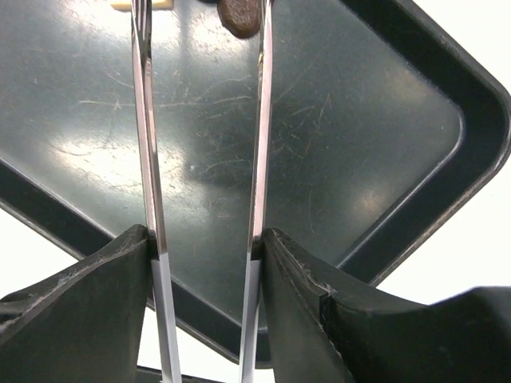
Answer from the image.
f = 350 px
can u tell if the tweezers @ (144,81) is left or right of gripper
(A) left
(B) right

(A)

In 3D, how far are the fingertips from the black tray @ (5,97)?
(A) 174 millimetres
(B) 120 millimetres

(A)

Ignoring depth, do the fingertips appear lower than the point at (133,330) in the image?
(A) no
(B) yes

(A)

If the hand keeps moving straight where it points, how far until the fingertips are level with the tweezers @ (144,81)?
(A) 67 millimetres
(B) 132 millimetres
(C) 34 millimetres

(C)

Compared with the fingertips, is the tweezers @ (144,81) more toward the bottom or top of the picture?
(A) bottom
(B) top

(B)

